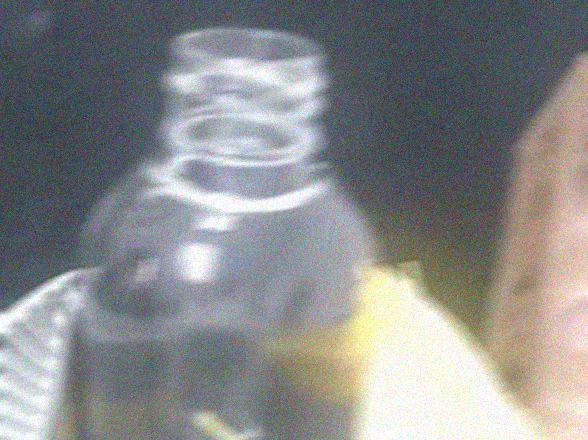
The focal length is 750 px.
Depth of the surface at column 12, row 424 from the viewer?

3.5 in.

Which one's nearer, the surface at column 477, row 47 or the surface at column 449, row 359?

The surface at column 449, row 359.

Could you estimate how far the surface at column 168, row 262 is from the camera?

3.8 in.

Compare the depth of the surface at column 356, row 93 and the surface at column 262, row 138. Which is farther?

The surface at column 356, row 93.

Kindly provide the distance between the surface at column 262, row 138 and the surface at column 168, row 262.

0.8 in.

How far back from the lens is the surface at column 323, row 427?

4.1 in.

